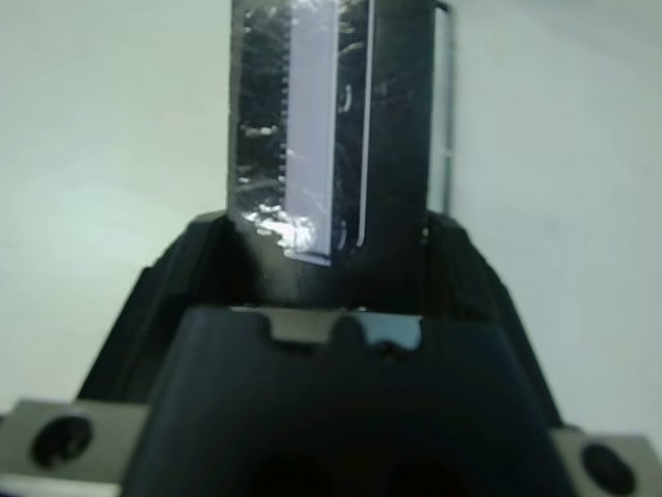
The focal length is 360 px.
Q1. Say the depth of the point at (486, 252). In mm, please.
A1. 169 mm.

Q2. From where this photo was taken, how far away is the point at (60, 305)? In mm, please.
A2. 127 mm.

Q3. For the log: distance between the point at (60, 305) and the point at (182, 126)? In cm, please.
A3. 8.9 cm.

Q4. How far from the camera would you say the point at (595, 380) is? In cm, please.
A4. 15.8 cm.

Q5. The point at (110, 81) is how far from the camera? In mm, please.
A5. 162 mm.

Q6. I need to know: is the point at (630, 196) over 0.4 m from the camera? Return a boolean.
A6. False

